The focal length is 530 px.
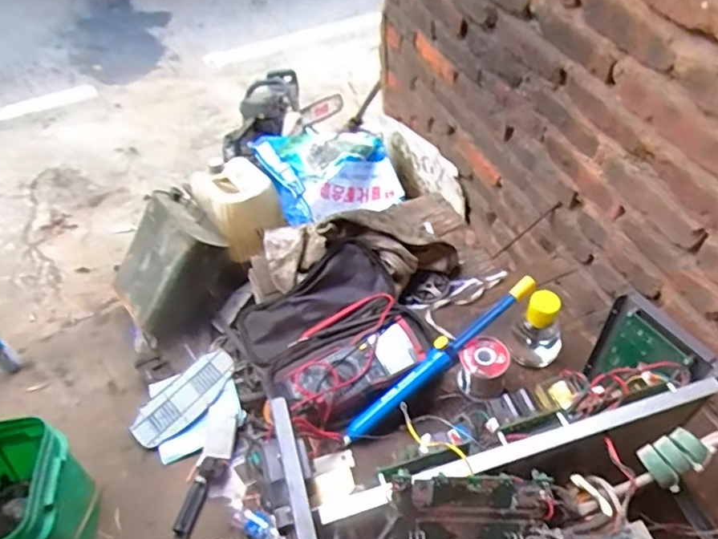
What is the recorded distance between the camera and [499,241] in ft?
4.48

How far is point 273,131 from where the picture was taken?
1.97m

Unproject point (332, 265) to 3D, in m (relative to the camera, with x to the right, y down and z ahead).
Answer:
(-0.038, -0.005, 0.806)

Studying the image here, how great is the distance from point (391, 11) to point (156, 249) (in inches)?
39.46

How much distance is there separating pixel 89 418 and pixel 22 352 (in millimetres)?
360

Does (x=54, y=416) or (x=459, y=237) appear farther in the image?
(x=54, y=416)

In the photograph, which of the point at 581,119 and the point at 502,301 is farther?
the point at 581,119

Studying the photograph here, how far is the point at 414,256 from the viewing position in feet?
2.70

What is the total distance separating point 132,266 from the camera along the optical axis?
1.86m

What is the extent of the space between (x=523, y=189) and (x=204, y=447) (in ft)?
3.80

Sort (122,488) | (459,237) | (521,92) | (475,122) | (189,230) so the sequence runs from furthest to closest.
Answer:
(189,230)
(122,488)
(475,122)
(521,92)
(459,237)

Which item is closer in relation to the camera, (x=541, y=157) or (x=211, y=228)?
(x=541, y=157)

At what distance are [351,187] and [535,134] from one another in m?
0.74

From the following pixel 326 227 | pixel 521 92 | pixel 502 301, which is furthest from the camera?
pixel 521 92

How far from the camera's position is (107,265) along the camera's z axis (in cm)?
236.1

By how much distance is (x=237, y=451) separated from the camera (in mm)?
1598

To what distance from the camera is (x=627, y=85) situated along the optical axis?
0.81 m

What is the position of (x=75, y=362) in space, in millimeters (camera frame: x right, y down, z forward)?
(-941, 315, 1849)

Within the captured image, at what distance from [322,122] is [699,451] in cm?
225.2

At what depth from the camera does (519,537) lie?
1.399 ft

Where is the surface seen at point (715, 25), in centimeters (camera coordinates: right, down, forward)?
(44.4, -30.3, 64.8)

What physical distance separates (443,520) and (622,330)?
1.050 ft

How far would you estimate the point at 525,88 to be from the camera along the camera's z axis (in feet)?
3.51
